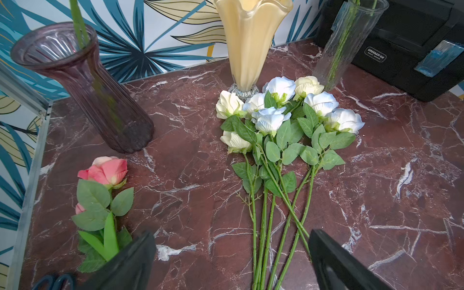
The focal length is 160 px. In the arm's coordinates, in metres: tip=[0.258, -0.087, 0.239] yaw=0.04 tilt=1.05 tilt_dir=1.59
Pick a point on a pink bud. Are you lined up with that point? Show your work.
Pink bud: at (79, 207)
Where the gripper would land if lowered straight down: (225, 251)
Offset right in the image ~ -0.261 m
Offset up in the image ~ 0.059 m
Image right, in the arm's axes = (cos(yaw), sin(yaw)) = (cos(0.04), sin(0.04)) = (0.999, 0.040)
Image up, in the arm's axes = (-sin(yaw), cos(yaw)) = (-0.040, 0.999)
Move = offset right * image right + offset up * image up = -0.261 * (0.999, 0.040) + 0.059 * (-0.040, 0.999) = (-0.263, 0.049) m
Goal = tip + move = (0.258, -0.087) + (-0.263, 0.049) = (-0.005, -0.038) m
Length of the move = sqrt((-0.263)**2 + 0.049**2) = 0.268 m
Lined up (within 0.02 m)? 0.268 >= 0.02, so no
